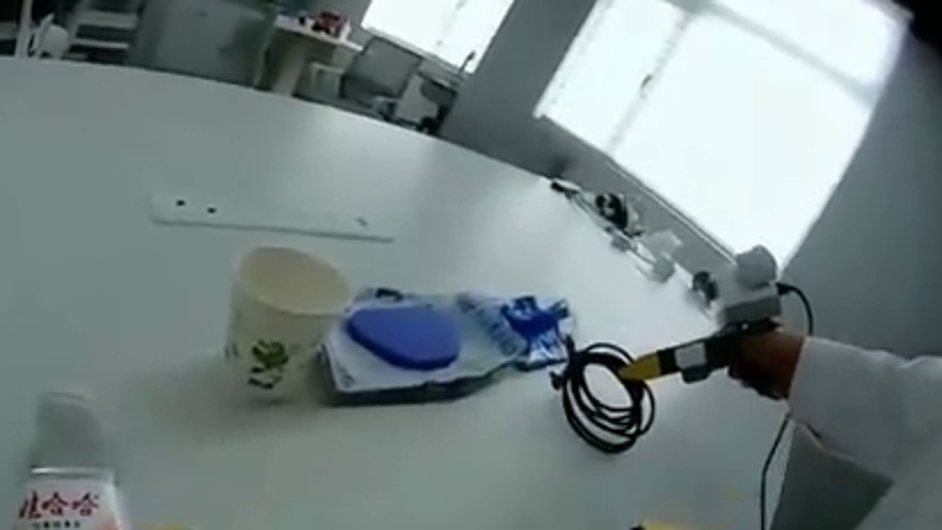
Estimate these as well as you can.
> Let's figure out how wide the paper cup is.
~2.4 inches
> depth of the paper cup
~10.0 inches
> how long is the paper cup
~3.6 inches
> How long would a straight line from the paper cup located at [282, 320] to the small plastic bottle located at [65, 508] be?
~5.9 inches
